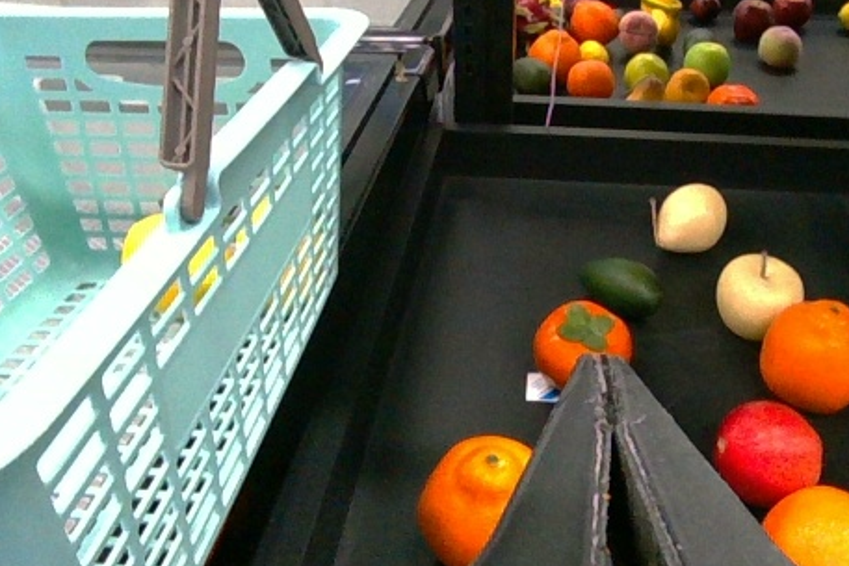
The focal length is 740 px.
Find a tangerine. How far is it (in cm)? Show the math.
Pixel: (818, 355)
Opposite edges: (784, 309), (848, 405)
Size in pixels = sqrt((848 - 784)^2 + (405 - 309)^2) = 115 px
True size ≈ 9.4 cm
Depth = focal length * true size / size in pixels = 740 * 9.4 / 115 = 60.5 cm
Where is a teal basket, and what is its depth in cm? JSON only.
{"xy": [54, 158], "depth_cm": 50.4}
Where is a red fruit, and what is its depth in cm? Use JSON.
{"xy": [768, 455], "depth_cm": 52.9}
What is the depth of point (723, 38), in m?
1.54
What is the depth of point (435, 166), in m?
0.91
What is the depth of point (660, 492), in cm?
7.3
